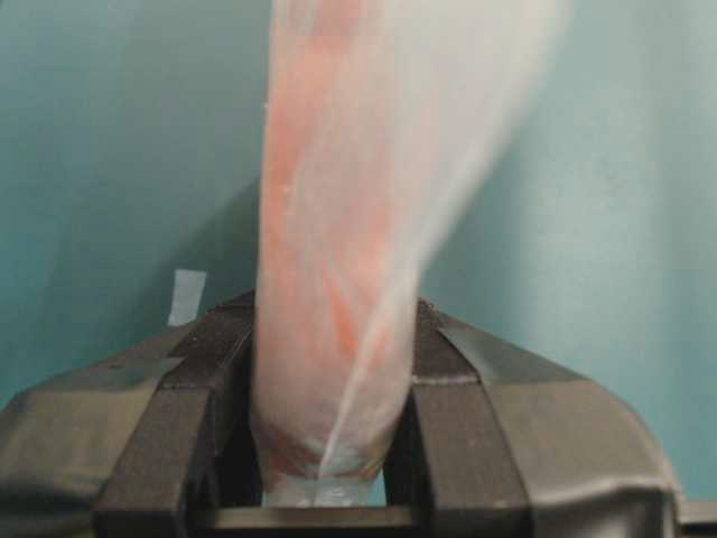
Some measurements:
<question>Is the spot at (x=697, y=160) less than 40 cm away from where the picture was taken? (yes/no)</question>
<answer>Yes.</answer>
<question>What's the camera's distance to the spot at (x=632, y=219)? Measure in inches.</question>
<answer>~7.9 in.</answer>
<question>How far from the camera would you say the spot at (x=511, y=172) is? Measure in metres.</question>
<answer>~0.204 m.</answer>
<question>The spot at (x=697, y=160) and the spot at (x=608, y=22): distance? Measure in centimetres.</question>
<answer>~5.3 cm.</answer>
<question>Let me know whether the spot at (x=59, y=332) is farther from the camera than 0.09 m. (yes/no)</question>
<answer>Yes.</answer>
